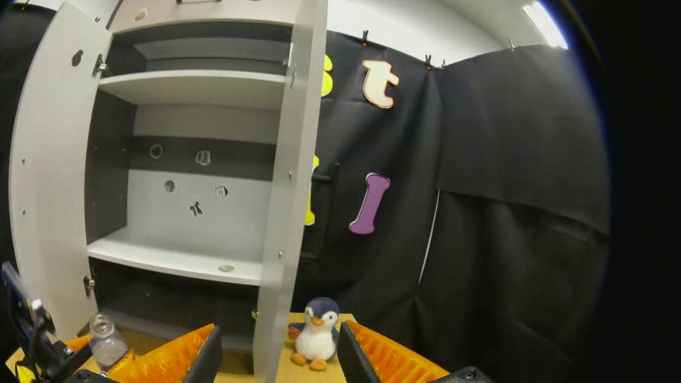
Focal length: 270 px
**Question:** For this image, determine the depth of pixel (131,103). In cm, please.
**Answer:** 58.2 cm.

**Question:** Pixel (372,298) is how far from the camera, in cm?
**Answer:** 118.8 cm.

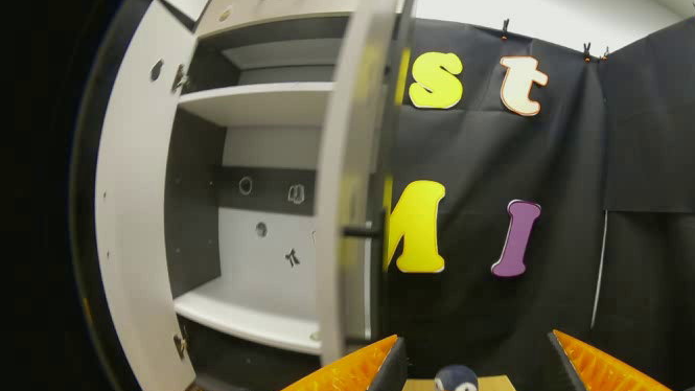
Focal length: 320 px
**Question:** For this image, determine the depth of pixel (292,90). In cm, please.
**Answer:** 44.7 cm.

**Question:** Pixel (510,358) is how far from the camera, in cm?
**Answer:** 88.1 cm.

